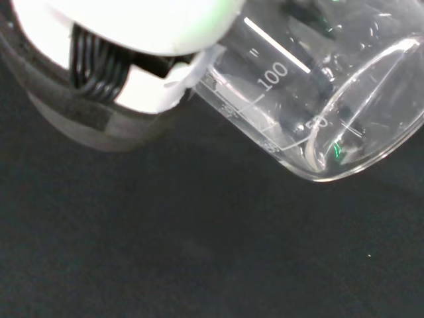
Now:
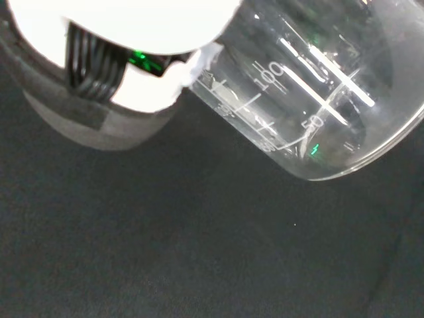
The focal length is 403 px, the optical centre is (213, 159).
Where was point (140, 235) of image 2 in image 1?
[183, 282]
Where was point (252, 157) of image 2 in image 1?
[300, 182]
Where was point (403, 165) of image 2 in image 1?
out of view
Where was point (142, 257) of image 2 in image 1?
[188, 308]
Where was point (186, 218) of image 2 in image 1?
[233, 259]
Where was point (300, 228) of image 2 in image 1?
[376, 261]
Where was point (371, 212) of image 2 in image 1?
out of view
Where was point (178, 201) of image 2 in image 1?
[221, 240]
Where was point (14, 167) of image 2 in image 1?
[55, 220]
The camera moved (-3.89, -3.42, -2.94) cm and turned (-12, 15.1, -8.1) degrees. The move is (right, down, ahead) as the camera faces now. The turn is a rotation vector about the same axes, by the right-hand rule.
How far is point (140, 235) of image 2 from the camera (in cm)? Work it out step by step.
Same point in image 1: (183, 282)
Lens distortion: small
Corrected for the turn = (183, 282) rotated by (12, -15.1, 8.1) degrees = (63, 185)
Parallax in x = 63 - 140 = -77 px
Pixels from centre = 63 - 213 = -150 px
Depth = (focal length · move right - pixels from centre · move ahead) / parallax = (403 · (-3.89) - (-150) · (-2.94)) / (-77) = (-1567.67 - 441) / (-77) = -2008.67 / (-77) = 26.1 cm
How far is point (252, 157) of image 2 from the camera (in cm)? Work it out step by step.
Same point in image 1: (300, 182)
Lens distortion: small
Corrected for the turn = (300, 182) rotated by (12, -15.1, 8.1) degrees = (195, 102)
Parallax in x = 195 - 252 = -57 px
Pixels from centre = 195 - 213 = -18 px
Depth = (focal length · move right - pixels from centre · move ahead) / parallax = (403 · (-3.89) - (-18) · (-2.94)) / (-57) = (-1567.67 - 52.92) / (-57) = -1620.59 / (-57) = 28.4 cm
